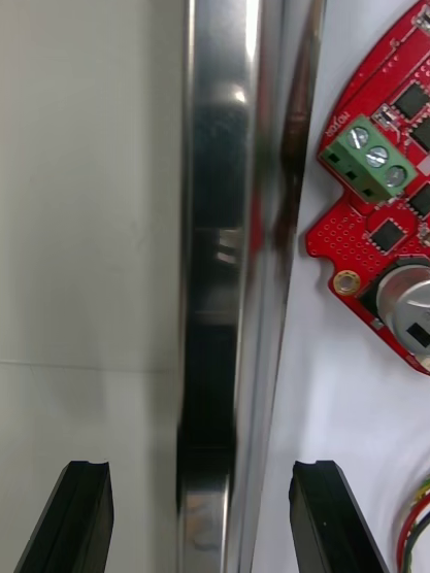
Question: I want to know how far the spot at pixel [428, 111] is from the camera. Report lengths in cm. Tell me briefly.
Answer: Approximately 8.3 centimetres.

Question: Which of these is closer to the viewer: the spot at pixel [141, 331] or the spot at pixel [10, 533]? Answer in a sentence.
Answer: The spot at pixel [141, 331] is closest.

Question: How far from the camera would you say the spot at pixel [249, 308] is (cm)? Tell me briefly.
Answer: Depth: 7.1 centimetres.

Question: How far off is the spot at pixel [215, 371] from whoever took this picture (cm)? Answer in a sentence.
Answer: Its depth is about 7.4 centimetres.

